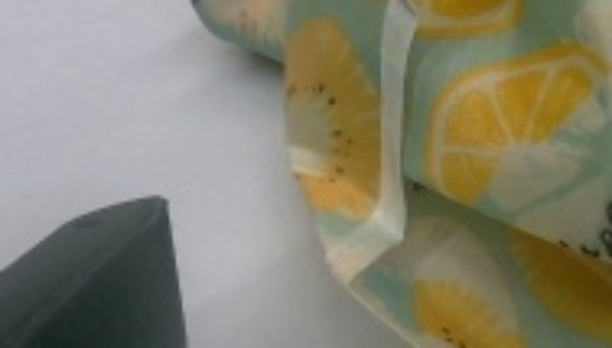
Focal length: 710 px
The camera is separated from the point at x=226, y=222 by 15 cm.
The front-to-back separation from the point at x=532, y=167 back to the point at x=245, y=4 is 7 cm.
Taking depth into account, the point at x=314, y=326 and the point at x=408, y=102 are 5 cm apart.
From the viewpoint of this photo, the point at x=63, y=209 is 17 cm away.
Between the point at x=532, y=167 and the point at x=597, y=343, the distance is 3 cm.
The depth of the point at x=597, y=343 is 11 cm.
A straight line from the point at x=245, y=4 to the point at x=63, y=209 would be 6 cm long.
